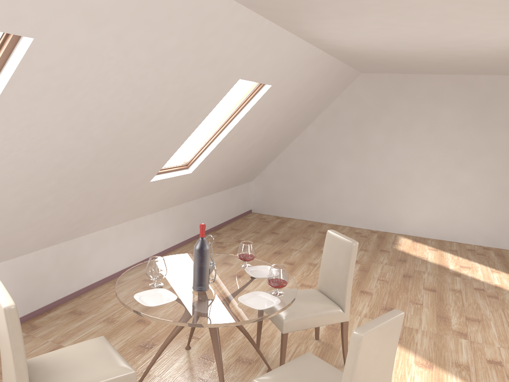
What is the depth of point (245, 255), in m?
3.21
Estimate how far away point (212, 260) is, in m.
2.90
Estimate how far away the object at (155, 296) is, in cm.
264.3
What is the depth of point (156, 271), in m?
2.78
